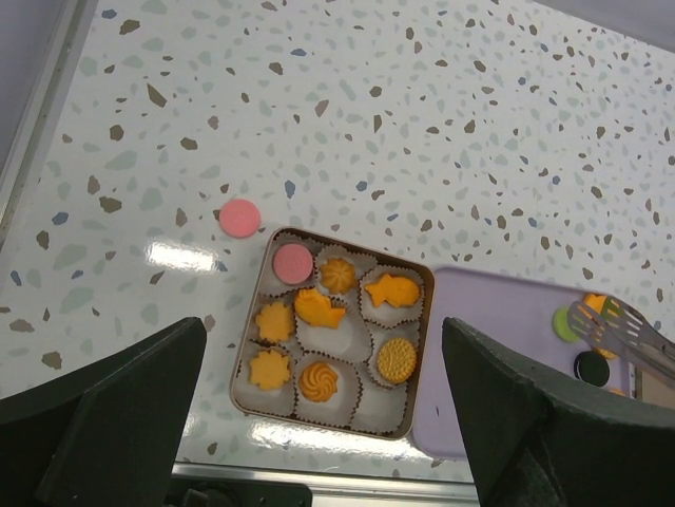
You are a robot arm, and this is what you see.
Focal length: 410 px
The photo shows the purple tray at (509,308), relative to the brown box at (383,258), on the right.
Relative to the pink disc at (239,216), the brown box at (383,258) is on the right in the image.
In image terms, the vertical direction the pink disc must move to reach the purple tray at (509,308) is down.
